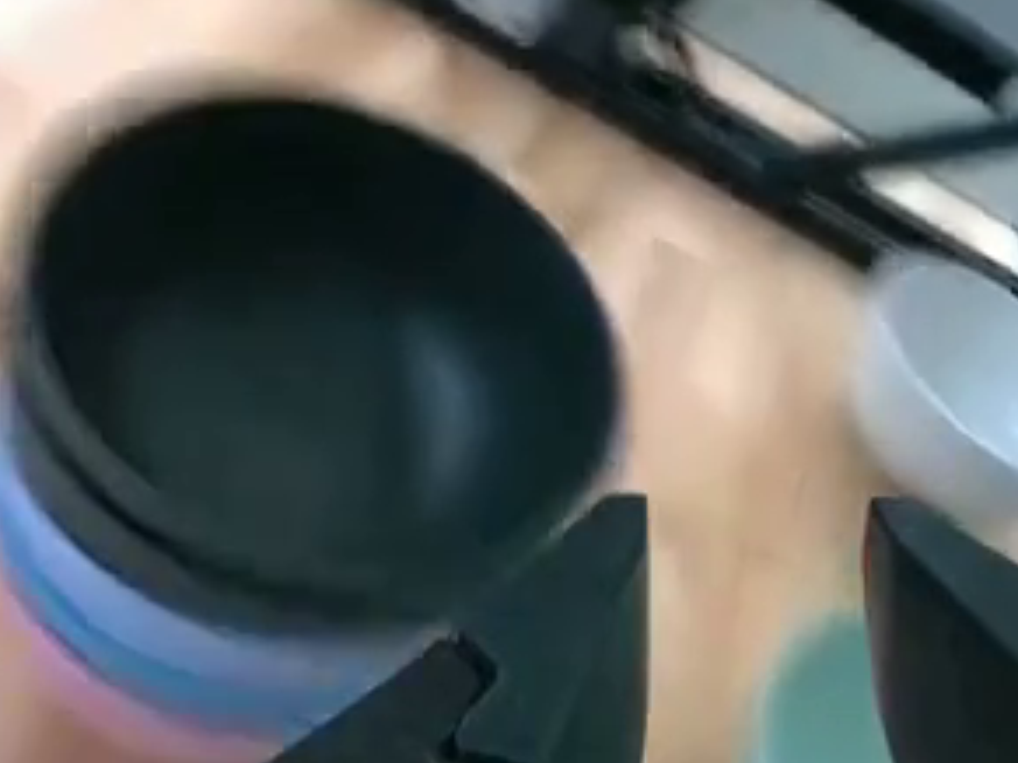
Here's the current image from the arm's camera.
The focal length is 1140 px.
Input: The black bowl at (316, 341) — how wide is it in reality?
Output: 0.139 metres.
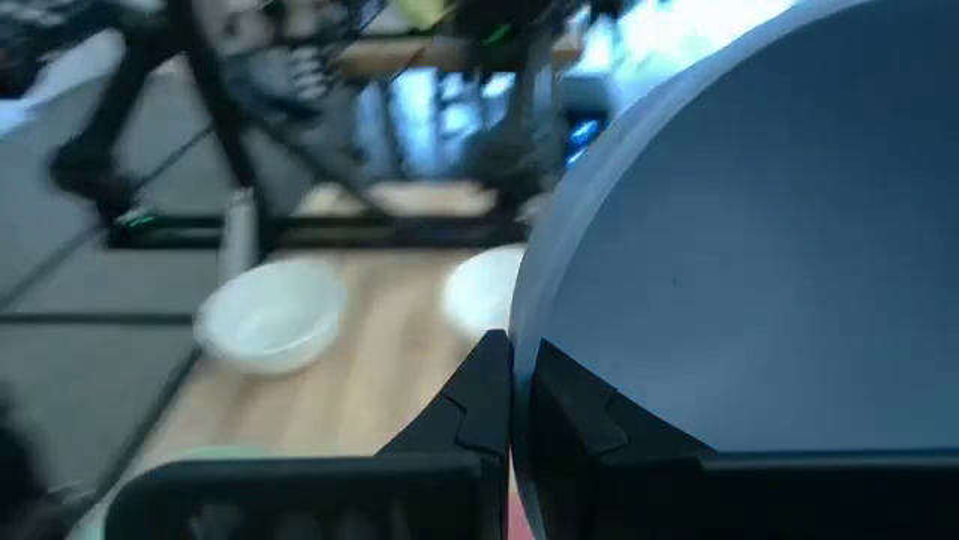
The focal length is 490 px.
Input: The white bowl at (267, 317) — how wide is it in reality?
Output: 0.156 metres.
